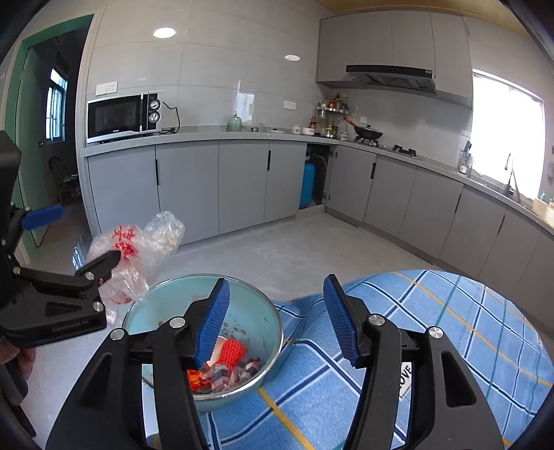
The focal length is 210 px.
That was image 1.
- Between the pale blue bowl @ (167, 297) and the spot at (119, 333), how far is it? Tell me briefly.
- ~29.9 cm
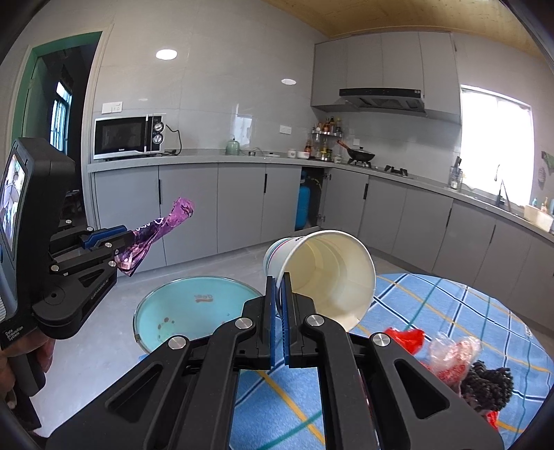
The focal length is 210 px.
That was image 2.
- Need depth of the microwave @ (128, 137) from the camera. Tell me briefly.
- Roughly 97.3 cm.
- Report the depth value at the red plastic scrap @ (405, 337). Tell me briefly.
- Estimated at 19.8 cm.
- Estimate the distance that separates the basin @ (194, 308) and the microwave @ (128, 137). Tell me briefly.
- 115.1 cm
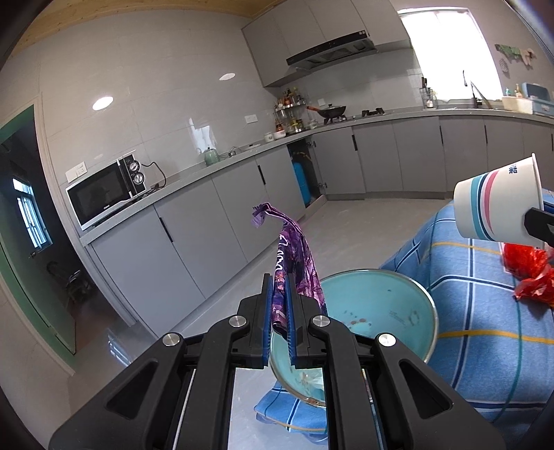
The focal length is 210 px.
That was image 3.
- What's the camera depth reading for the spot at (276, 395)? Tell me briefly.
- Around 38.1 cm.
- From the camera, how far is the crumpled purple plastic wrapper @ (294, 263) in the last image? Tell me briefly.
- Somewhere near 15.0 cm.
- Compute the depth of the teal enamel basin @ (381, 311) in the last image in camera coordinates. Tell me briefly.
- Roughly 32.4 cm from the viewpoint.
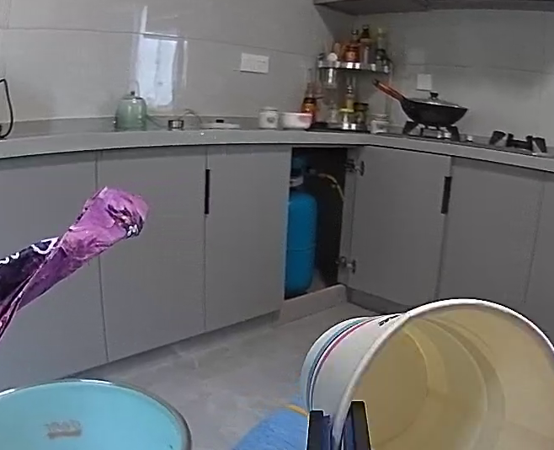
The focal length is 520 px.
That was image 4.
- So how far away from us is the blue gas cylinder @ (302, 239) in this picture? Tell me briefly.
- Around 224.9 cm.
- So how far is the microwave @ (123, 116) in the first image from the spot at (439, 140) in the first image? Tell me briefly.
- They're about 262.2 cm apart.
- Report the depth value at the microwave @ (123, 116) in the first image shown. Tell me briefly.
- The microwave @ (123, 116) in the first image shown sits about 86.0 cm away.
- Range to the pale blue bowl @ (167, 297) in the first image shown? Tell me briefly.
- 32.2 cm from the camera.
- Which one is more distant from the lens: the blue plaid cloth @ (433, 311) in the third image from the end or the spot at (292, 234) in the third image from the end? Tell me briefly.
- The spot at (292, 234) in the third image from the end is deeper.
